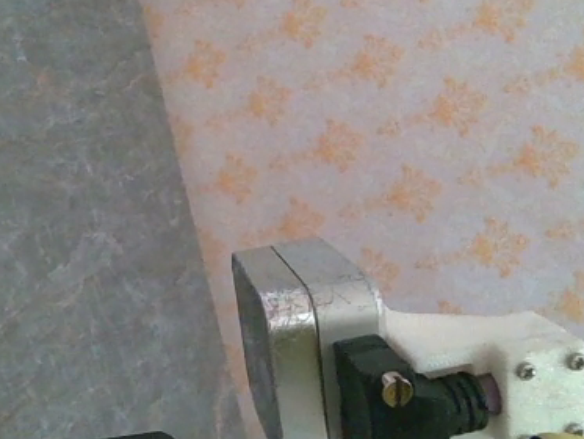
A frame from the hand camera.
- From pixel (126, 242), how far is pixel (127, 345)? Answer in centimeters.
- 9.2cm
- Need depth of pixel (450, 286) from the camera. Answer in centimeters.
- 64.3cm
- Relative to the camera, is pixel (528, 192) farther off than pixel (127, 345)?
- yes
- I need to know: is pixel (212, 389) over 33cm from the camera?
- yes
